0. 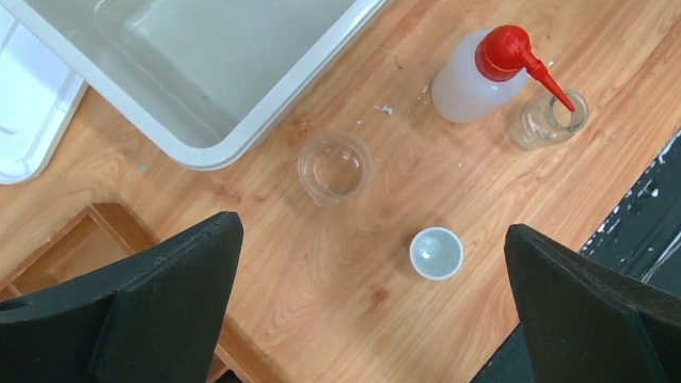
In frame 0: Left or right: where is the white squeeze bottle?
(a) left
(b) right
(b)
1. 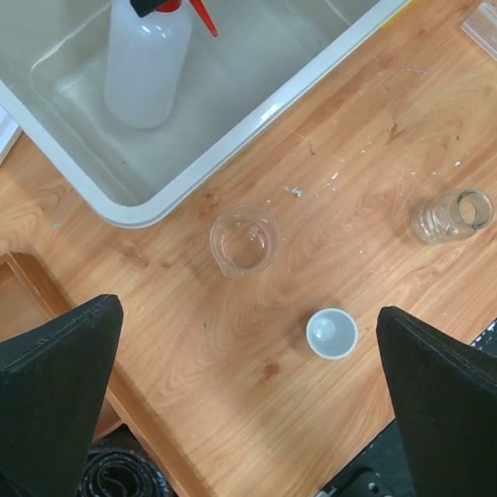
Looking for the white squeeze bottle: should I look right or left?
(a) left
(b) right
(a)
